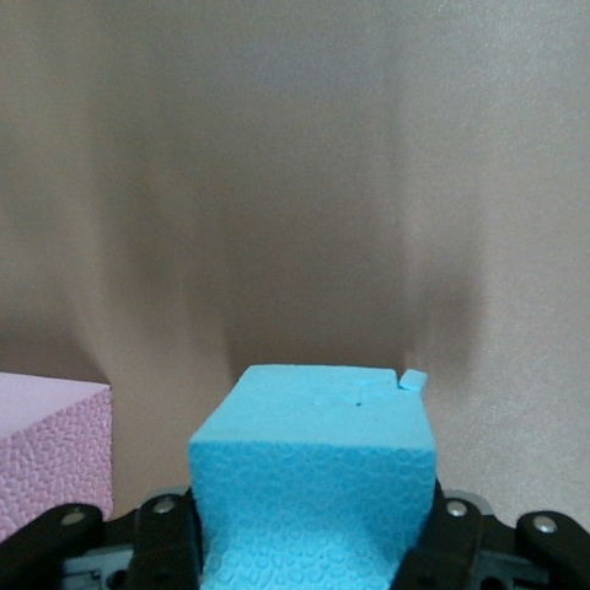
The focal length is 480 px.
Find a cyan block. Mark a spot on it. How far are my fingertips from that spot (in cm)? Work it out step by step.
Where the fingertips would meet: pixel (325, 480), depth ≈ 16.4 cm
Cyan block: pixel (315, 457), depth ≈ 10.6 cm
Forward = object depth - fingertip depth = 10.6 - 16.4 = -5.8 cm
Right of the fingertips ≈ 0.1 cm
Down from the fingertips ≈ -2.7 cm
Total distance = √(forward² + right² + down²) = √((-5.8)² + 0.1² + (-2.7)²) = 6.4 cm
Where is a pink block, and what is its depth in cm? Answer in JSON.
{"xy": [33, 433], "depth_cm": 15.9}
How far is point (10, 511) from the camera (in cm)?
15.2
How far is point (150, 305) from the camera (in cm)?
19.0
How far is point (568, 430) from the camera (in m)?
0.18
